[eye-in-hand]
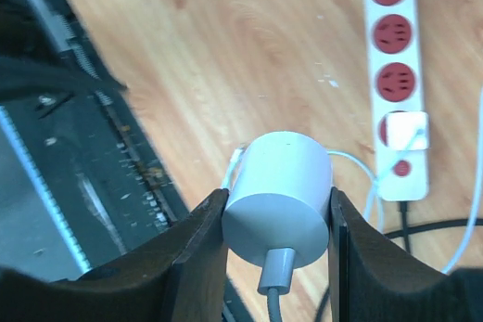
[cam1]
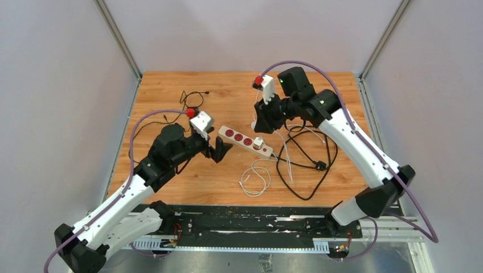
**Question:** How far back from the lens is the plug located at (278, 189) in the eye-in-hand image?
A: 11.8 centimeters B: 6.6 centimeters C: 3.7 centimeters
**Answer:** A: 11.8 centimeters

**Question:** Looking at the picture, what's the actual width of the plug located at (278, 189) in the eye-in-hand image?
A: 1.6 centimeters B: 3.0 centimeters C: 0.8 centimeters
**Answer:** B: 3.0 centimeters

